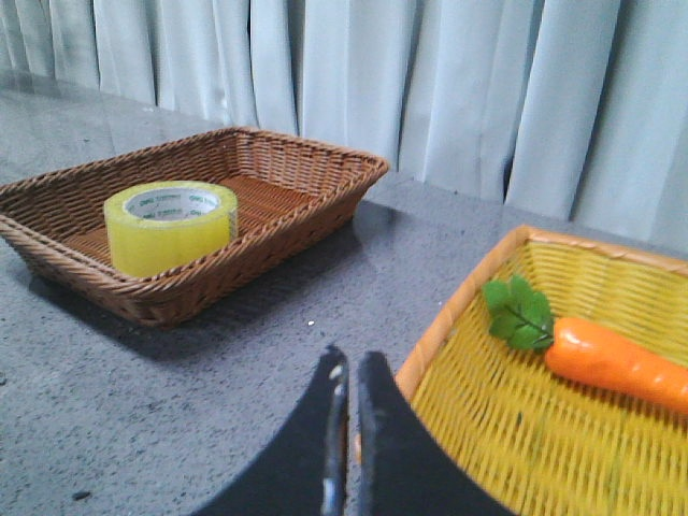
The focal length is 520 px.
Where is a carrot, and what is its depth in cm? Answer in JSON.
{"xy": [586, 354], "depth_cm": 33.9}
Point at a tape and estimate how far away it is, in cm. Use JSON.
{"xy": [163, 225], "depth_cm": 41.5}
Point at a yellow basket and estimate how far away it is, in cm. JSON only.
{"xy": [553, 445], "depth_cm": 30.8}
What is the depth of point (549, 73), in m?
0.561
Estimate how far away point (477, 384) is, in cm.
32.6
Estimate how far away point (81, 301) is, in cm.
42.8
